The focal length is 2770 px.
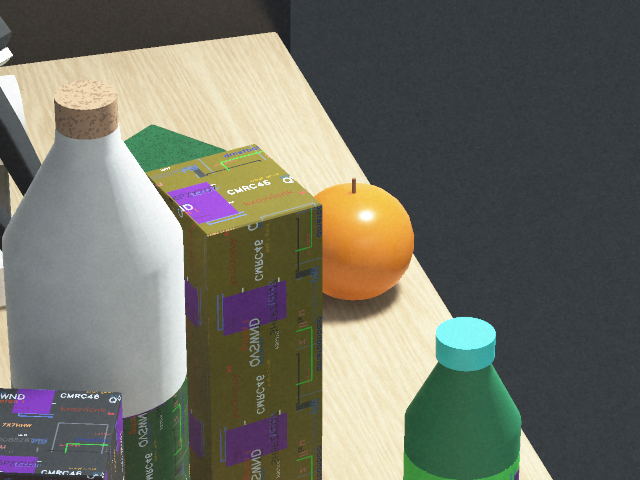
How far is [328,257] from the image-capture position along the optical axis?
5.563 feet

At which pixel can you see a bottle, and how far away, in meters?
[101,283], 1.307 meters

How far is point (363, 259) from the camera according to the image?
169.3 centimetres

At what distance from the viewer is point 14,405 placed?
128.9 centimetres

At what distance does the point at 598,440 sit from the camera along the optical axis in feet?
10.66

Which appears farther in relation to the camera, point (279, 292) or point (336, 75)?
point (336, 75)

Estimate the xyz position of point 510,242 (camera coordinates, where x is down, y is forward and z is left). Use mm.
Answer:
(3, 3638, -251)

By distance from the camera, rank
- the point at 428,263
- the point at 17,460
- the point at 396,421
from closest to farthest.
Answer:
the point at 17,460, the point at 396,421, the point at 428,263

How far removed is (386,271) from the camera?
5.585 feet

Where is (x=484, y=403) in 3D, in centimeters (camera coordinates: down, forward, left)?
(8.2, 138.7, -8.2)

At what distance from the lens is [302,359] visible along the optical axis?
1483 millimetres

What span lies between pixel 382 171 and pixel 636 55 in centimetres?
52.1

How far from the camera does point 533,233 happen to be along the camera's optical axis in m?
3.66

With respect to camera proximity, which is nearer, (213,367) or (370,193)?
(213,367)

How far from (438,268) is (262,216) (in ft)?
7.09

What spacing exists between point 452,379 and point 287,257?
0.391 feet

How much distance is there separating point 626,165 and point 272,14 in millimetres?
1826

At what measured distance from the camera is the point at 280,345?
4.824 feet
